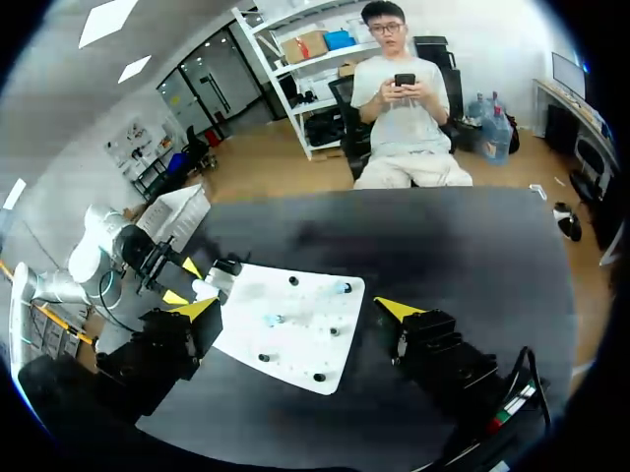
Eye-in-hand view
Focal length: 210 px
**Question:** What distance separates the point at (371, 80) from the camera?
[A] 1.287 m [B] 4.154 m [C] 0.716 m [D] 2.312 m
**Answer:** C

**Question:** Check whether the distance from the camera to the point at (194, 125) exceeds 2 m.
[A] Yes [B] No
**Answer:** A

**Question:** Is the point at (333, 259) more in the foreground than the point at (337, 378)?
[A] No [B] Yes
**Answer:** A

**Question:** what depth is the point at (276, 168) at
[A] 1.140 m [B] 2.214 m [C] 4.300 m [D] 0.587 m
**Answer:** B

